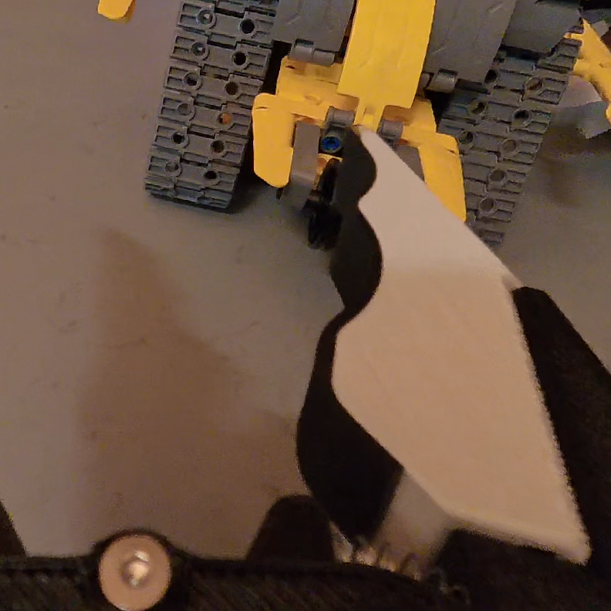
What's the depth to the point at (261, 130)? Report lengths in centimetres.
20.9 centimetres
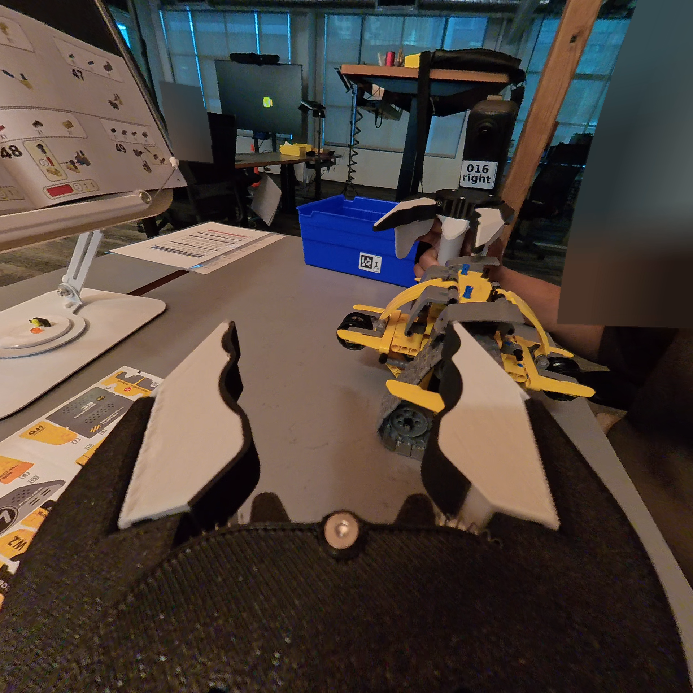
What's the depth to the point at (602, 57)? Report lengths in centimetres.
436.4 centimetres
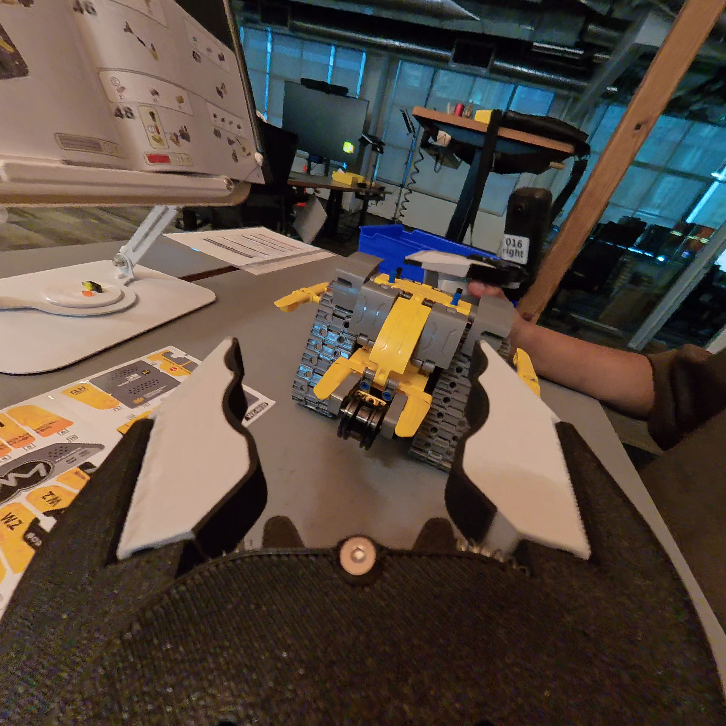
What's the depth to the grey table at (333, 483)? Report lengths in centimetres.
21.7 centimetres
